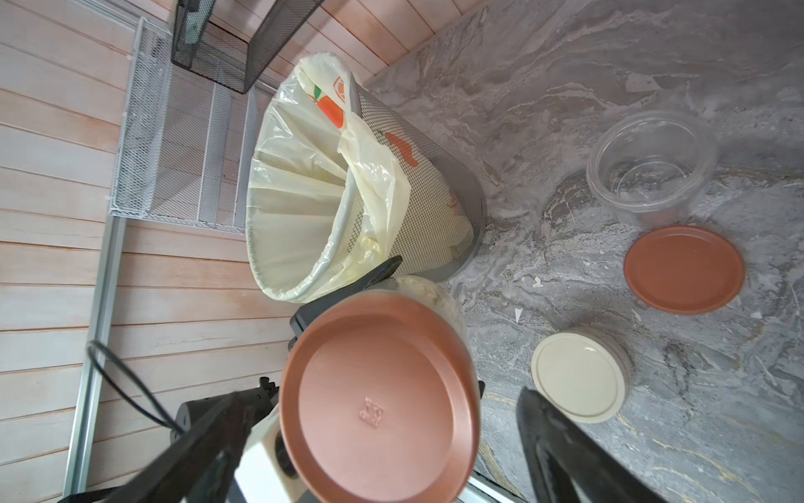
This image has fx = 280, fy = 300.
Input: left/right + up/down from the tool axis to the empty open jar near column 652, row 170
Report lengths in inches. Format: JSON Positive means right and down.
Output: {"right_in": 11.6, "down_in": -0.8}
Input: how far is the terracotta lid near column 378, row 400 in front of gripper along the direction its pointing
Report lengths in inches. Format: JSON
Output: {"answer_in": 0.4}
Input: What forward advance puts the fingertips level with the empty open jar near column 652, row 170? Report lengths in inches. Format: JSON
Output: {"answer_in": 10.1}
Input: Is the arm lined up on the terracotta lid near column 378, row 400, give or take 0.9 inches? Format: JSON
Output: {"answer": true}
